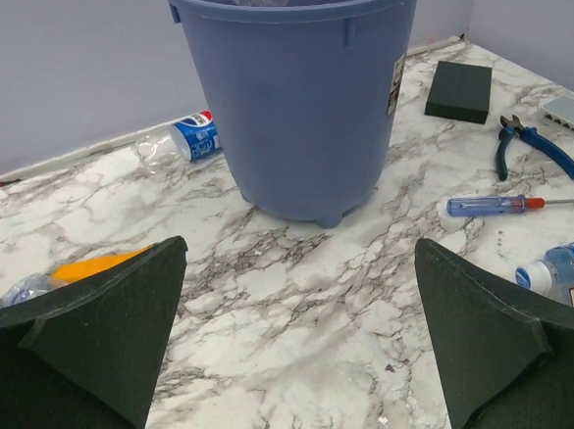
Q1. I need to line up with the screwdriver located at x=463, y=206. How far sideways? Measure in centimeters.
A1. right by 19.2

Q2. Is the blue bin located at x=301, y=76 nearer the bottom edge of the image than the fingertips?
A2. no

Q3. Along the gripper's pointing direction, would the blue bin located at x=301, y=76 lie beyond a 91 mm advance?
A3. yes

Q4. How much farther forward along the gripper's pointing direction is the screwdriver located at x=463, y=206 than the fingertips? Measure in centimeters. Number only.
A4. 22.3

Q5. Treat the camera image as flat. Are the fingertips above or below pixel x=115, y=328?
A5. above

